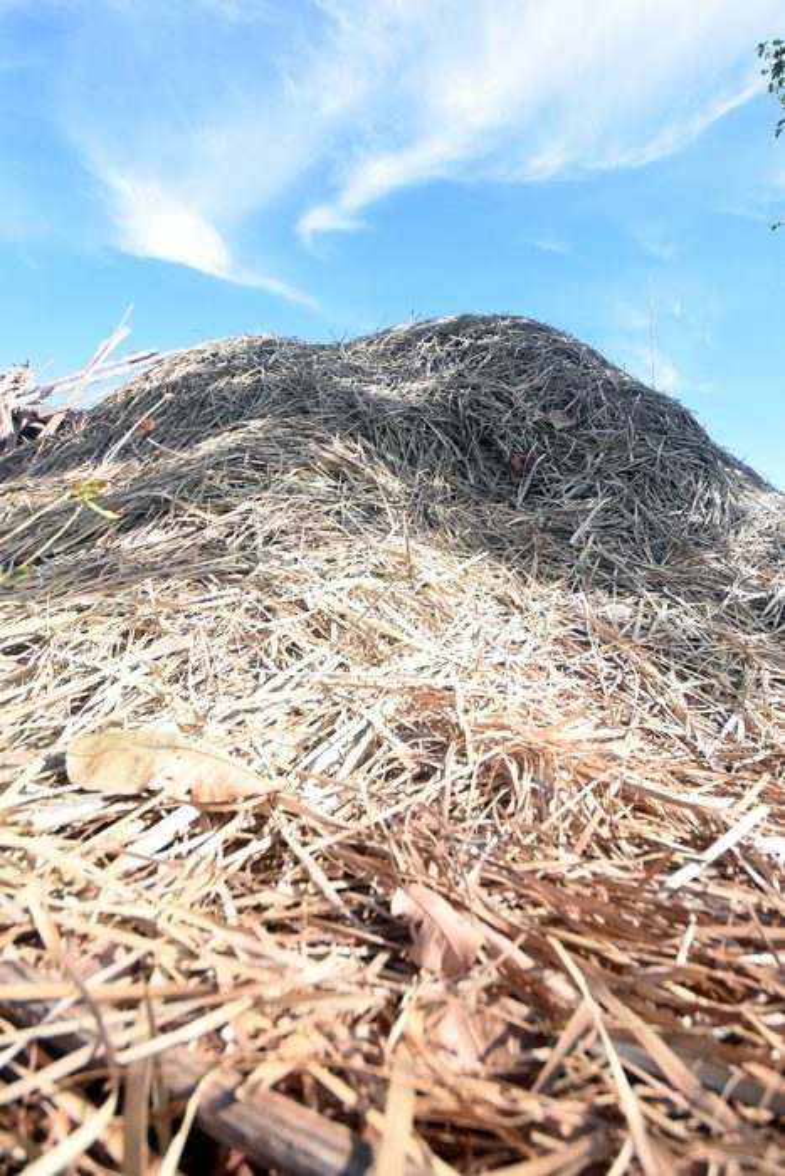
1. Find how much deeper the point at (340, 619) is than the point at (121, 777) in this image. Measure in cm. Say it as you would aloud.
Twenty-four centimetres
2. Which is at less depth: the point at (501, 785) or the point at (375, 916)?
The point at (375, 916)
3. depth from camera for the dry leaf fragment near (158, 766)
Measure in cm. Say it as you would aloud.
Sixty centimetres
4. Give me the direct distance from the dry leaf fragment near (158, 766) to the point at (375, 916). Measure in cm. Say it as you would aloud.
Eighteen centimetres
